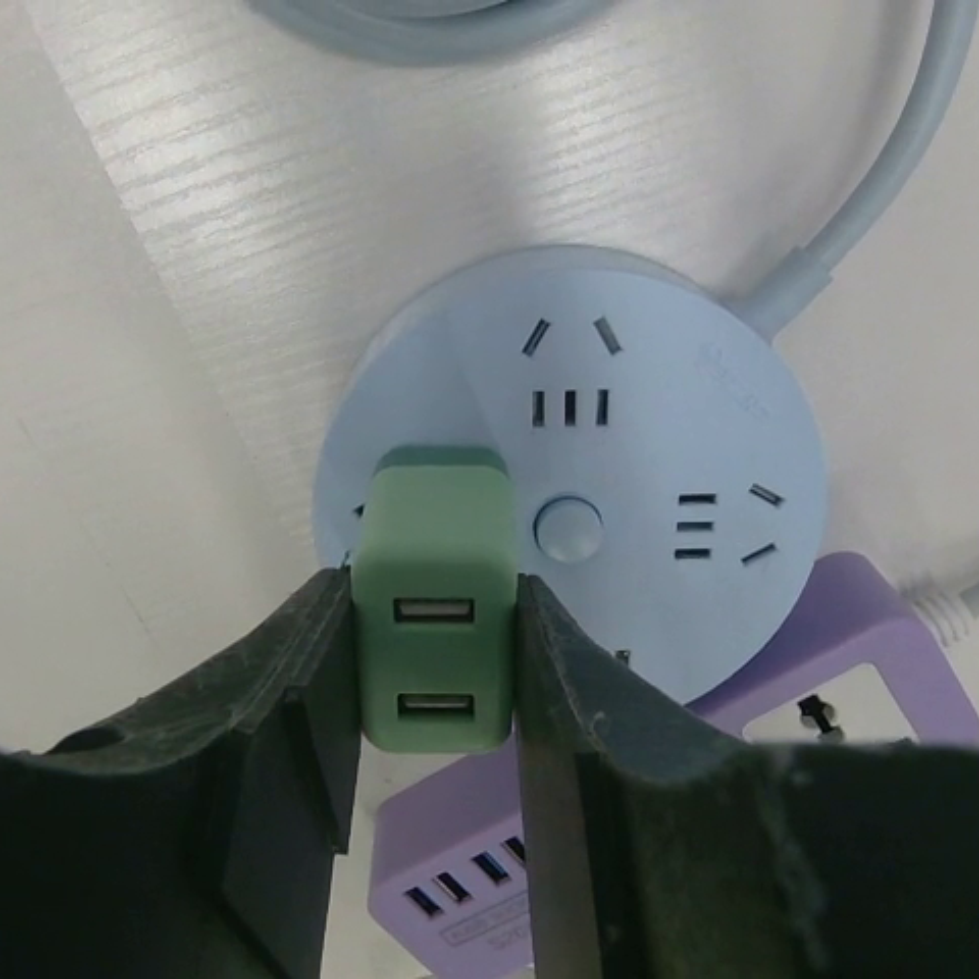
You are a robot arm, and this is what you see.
Which direction should the teal plug at [435, 565] be nudged, right or left, to bring it sideways toward the purple power strip at [851, 621] in the picture? Format: JSON

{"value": "right"}

If the gripper moved left, as seen from its wrist camera, would that carry it toward the round blue socket hub at [651, 429]? Format: JSON

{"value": "no"}

Knock the teal plug at [435, 565] into the purple power strip at [851, 621]: which way does the purple power strip at [851, 621] go on camera, right or left? Format: JSON

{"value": "right"}

Counting pixel rows from the top of the image, which of the round blue socket hub at [651, 429] or the purple power strip at [851, 621] has the higher row index? Format: JSON

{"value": "the purple power strip"}

If this image were a map with north pointing down, which of the purple power strip at [851, 621] or the round blue socket hub at [651, 429] would lie further north? Format: JSON

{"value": "the purple power strip"}

